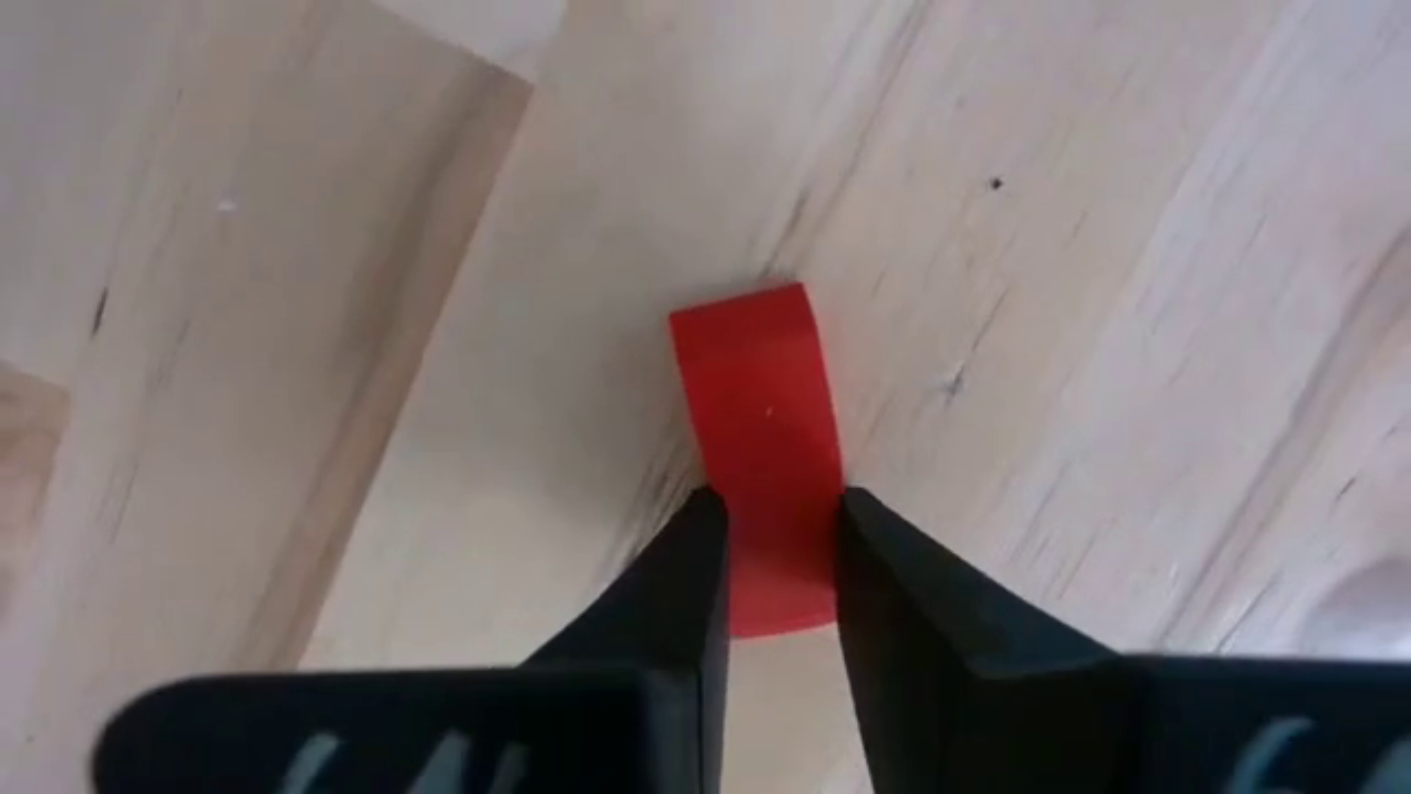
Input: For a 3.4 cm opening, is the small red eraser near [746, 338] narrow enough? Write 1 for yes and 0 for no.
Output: 1
